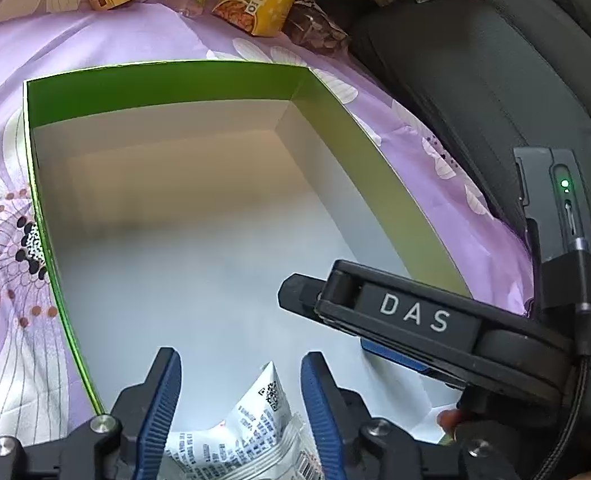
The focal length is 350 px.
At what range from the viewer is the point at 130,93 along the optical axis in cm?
19.7

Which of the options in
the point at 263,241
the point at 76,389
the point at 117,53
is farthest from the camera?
the point at 117,53

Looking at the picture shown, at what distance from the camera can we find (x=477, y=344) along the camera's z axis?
8.6 cm

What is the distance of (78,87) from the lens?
0.165m

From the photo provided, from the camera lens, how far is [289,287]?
0.171 m

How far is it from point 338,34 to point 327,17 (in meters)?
0.043

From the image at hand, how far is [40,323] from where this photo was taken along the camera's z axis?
139mm

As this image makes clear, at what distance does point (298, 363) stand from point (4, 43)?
0.431m

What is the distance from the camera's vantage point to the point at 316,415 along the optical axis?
0.098 m

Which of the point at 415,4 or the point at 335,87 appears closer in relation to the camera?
the point at 335,87

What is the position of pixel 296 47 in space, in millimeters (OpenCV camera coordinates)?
(12, -319, 511)

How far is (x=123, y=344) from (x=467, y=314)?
0.157 m

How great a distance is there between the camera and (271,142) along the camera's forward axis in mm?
289

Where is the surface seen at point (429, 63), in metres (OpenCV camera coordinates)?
(0.275, -0.350, 0.587)

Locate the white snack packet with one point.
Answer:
(248, 475)

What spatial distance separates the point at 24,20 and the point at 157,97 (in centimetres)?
30.4

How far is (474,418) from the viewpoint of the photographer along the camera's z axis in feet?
0.363

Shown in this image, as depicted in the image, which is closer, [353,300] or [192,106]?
[353,300]
